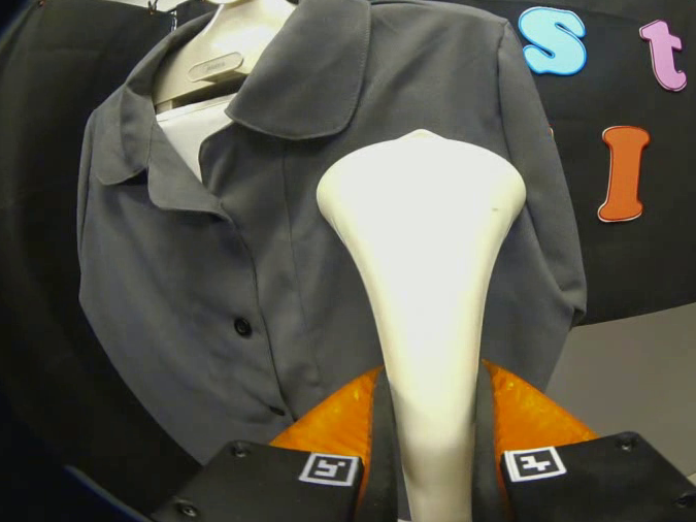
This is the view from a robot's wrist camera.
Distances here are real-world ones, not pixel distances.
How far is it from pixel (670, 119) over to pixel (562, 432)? About 1.168 m
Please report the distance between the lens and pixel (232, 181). About 0.200 m
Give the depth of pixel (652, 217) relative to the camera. About 0.713 m
